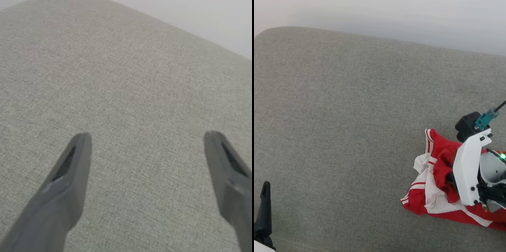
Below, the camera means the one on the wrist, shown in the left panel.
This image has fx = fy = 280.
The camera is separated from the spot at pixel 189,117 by 28.6cm.
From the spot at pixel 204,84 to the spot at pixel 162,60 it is 6.4cm.
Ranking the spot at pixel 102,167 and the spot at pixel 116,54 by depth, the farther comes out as the spot at pixel 116,54.
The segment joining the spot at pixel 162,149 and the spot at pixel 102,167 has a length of 5.6cm.
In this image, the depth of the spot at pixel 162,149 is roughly 25.1cm.
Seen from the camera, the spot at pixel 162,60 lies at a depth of 36.1cm.
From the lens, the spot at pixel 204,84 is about 34.0cm away.
